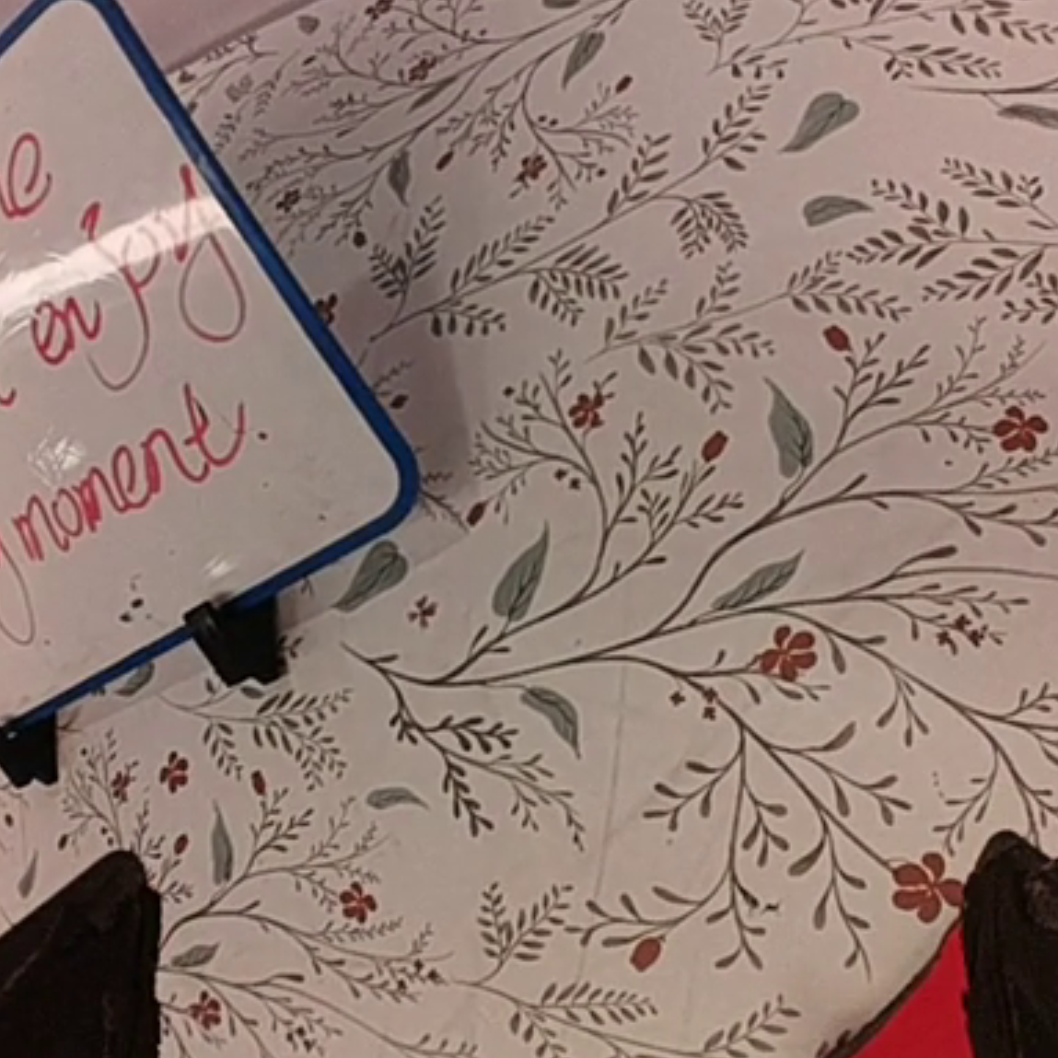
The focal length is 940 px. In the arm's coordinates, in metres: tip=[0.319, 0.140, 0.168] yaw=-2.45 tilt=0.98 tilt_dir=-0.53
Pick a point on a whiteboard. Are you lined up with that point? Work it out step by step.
Whiteboard: at (56, 415)
Spot straight below the gripper: (841, 858)
Offset right in the picture ~ -0.229 m
Offset up in the picture ~ 0.147 m
Picture right, in the arm's axes = (cos(yaw), sin(yaw)) = (cos(-2.45), sin(-2.45)) = (-0.770, -0.638)
Picture up, in the arm's axes = (-sin(yaw), cos(yaw)) = (0.638, -0.770)
Move = offset right * picture right + offset up * picture up = -0.229 * (-0.770, -0.638) + 0.147 * (0.638, -0.770) = (0.270, 0.033) m
Goal = tip + move = (0.319, 0.140) + (0.270, 0.033) = (0.589, 0.173) m
Length of the move = sqrt(0.270**2 + 0.033**2) = 0.272 m
Lined up (within 0.02 m)? 0.272 >= 0.02, so no
